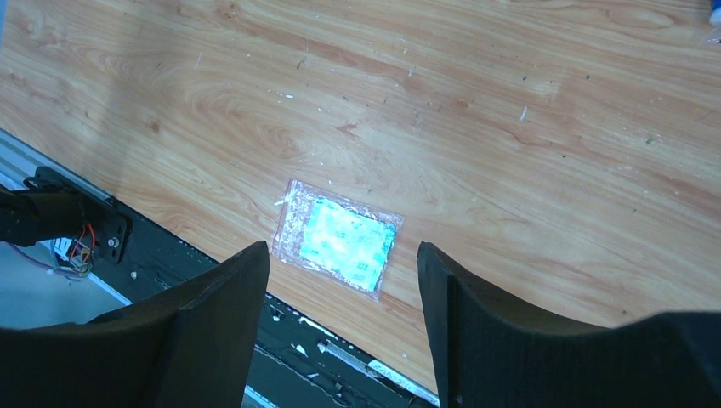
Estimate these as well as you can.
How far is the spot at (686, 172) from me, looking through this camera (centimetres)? 26.7 centimetres
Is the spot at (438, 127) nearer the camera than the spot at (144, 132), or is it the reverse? the spot at (438, 127)
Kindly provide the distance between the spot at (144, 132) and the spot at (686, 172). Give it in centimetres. 55.5 centimetres
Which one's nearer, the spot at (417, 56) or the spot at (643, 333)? the spot at (643, 333)
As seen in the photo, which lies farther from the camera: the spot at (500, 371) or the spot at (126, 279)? the spot at (126, 279)
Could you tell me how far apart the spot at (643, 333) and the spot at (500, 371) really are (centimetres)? 3.2 centimetres
